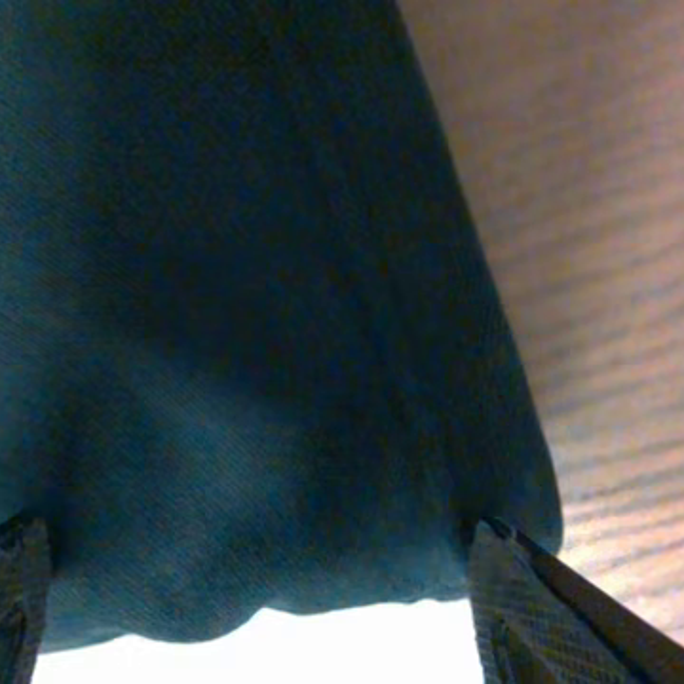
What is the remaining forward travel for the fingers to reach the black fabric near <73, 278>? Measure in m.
0.020 m.

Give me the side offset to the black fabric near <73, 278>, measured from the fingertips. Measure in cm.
2.9 cm to the left.

